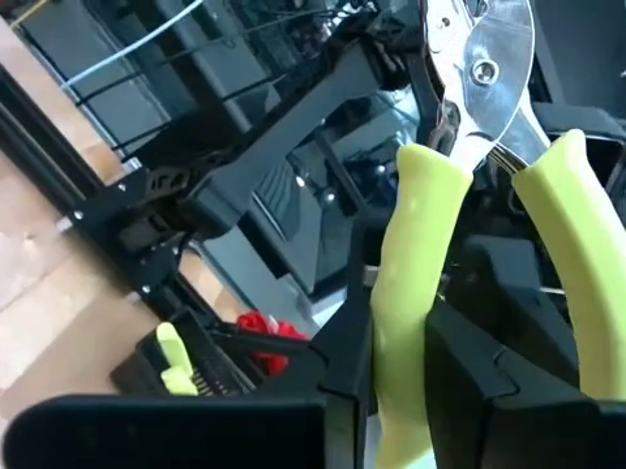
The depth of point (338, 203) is 346.6 centimeters.
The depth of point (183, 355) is 43.3 centimeters.
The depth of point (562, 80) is 293.0 centimeters.
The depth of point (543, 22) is 279.2 centimeters.
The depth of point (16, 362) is 35.4 centimeters.
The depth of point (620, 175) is 18.2 centimeters.
